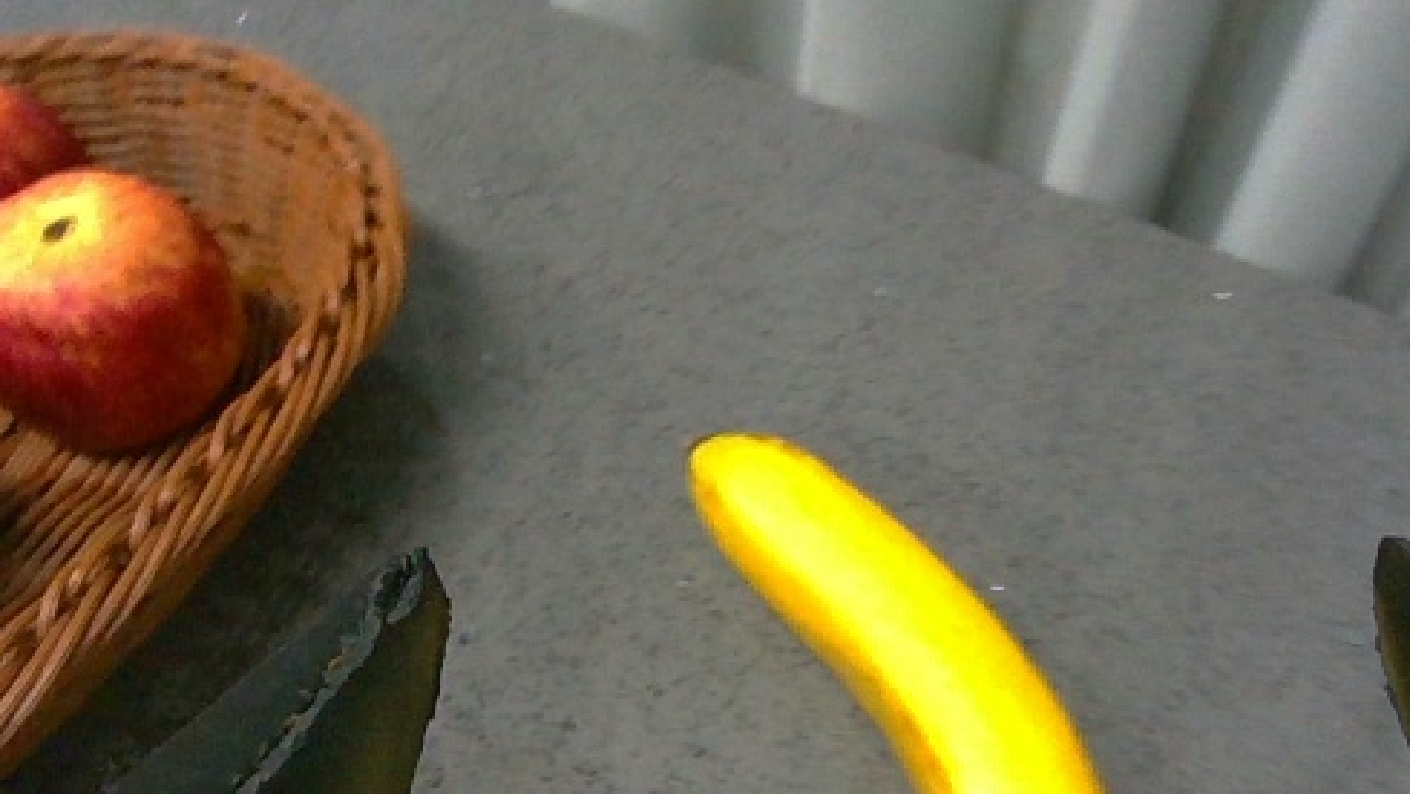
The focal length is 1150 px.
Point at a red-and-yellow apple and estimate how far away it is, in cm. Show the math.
Location: (99, 303)
Edge pixels: (7, 199), (191, 420)
Size in the image = √((191 − 7)² + (420 − 199)²) = 288 px
Real size ≈ 8.0 cm
Depth = focal length × real size / size in the image = 1150 × 8.0 / 288 = 31.9 cm
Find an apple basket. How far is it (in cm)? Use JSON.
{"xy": [84, 591], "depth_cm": 24.5}
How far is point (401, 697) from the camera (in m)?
0.090
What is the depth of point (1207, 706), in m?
0.305
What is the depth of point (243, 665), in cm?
30.0
